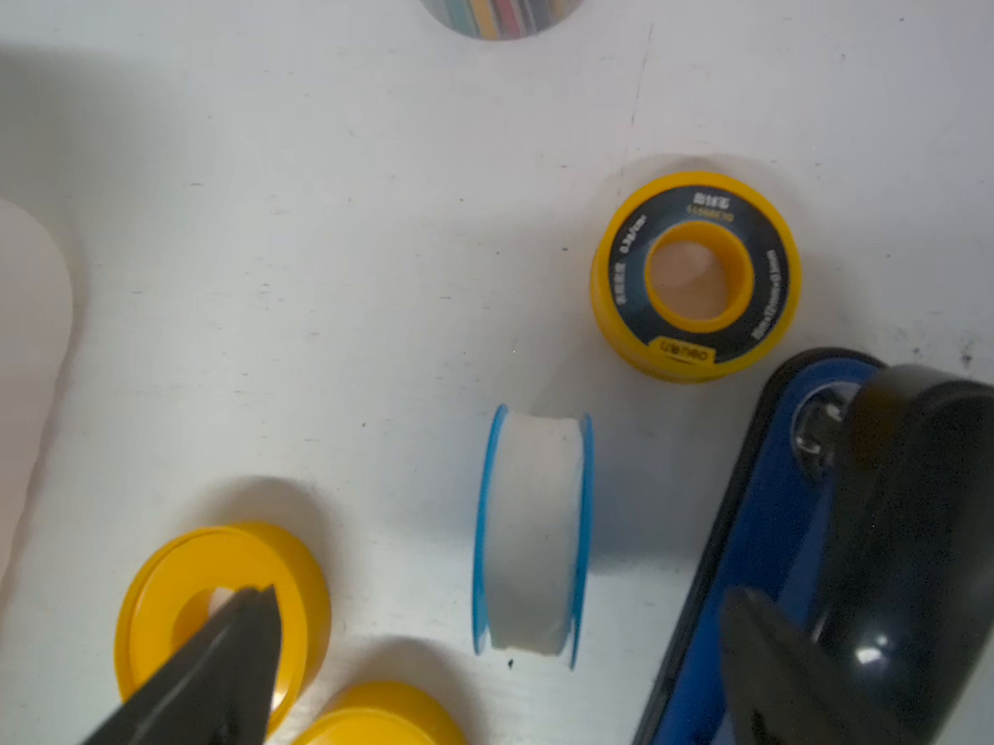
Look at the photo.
<question>How far do the arm's fingertips sit from the yellow roll at pixel column 167, row 609?
A. 5.4 cm
B. 51.1 cm
C. 11.4 cm
D. 24.1 cm</question>
<answer>C.</answer>
<question>how should the end effector move to reach the blue-and-black stapler-like bar, relative to itself
A. 5.5 cm to the right, 5.8 cm up and 2.8 cm forward
B. 5.5 cm to the left, 5.8 cm up and 2.8 cm forward
C. 5.5 cm to the left, 5.8 cm down and 2.8 cm forward
D. 5.5 cm to the right, 5.8 cm down and 2.8 cm forward</question>
<answer>D.</answer>
<question>In the gripper's frame, what is the left/right and up/down move toward the black-yellow roll at pixel column 695, row 274?
A. 6.1 cm to the left and 1.9 cm up
B. 6.1 cm to the right and 1.9 cm up</question>
<answer>B.</answer>
<question>Depth estimate for the black-yellow roll at pixel column 695, row 274, please.
A. 62.8 cm
B. 32.5 cm
C. 8.7 cm
D. 16.8 cm</question>
<answer>D.</answer>
<question>Could you estimate how far the blue-white roll at pixel column 533, row 532 is from the camera?
A. 11.7 cm
B. 18.0 cm
C. 7.6 cm</question>
<answer>A.</answer>
